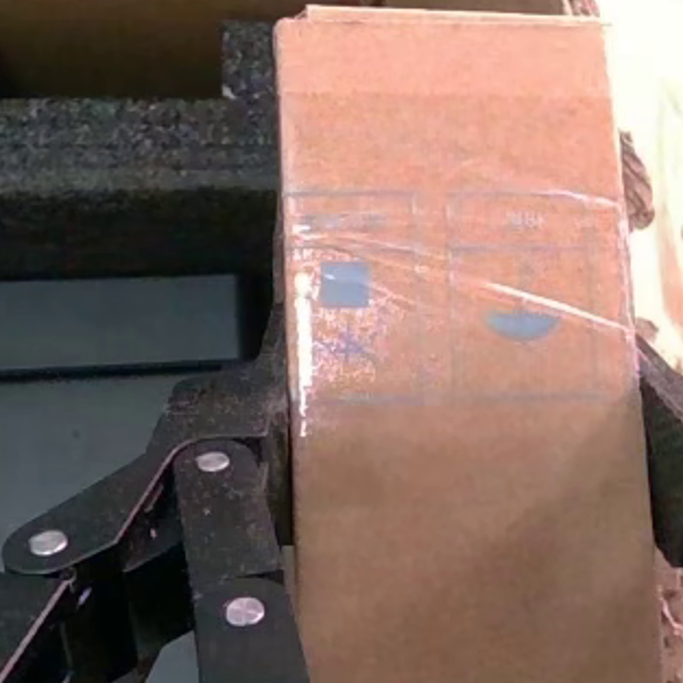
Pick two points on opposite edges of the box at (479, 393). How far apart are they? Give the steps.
True size ~ 5.1 cm
Endpoints: (293, 410), (636, 380)
Apparent size = sqrt((636 - 293)**2 + (410 - 380)**2) = 344 px
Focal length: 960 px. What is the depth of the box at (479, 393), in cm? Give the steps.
Distance from the camera = focal length * true size / apparent size = 960 * 5.1 / 344 = 14.2 cm
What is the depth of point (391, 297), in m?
0.140
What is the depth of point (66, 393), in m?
0.405
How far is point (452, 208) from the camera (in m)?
0.143
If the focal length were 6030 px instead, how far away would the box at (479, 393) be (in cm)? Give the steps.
Distance from the camera = focal length * true size / apparent size = 6030 * 5.1 / 344 = 89.4 cm
